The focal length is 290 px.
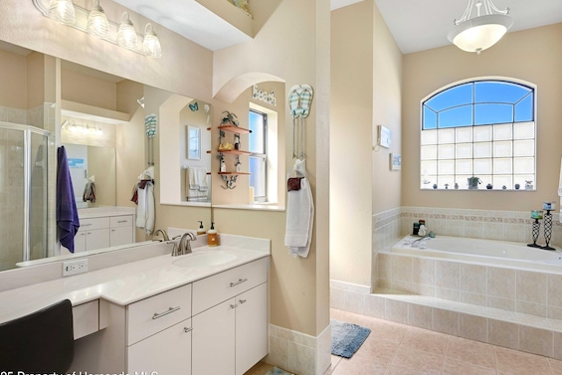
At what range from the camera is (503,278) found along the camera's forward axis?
2596 millimetres

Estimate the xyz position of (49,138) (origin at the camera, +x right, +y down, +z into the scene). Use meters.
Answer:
(-1.26, -0.27, 1.63)

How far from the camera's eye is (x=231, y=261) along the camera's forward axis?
2033 millimetres

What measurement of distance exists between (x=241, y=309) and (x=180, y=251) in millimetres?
646

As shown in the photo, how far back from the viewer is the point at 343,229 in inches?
126

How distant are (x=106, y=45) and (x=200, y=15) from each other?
0.64m

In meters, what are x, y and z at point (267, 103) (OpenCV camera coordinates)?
(-0.17, -1.11, 3.77)

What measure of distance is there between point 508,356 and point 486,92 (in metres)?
3.25

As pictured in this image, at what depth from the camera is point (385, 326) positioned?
9.16ft

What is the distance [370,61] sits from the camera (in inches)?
118

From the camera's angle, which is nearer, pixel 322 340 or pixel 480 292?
pixel 322 340

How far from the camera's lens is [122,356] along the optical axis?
1.37 metres

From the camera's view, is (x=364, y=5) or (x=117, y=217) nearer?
(x=117, y=217)

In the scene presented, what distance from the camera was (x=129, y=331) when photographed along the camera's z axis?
1359mm

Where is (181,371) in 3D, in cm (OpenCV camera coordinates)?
(-53, 99, 158)

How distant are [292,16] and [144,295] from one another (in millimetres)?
2074

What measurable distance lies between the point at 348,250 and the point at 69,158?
2599 millimetres

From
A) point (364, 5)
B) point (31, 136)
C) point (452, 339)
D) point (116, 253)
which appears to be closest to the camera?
point (31, 136)

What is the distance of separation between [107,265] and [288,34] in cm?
203

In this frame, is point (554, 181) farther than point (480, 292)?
Yes

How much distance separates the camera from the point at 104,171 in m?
1.87

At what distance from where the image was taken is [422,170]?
4.18m

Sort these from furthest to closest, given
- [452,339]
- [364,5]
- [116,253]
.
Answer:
[364,5] > [452,339] > [116,253]
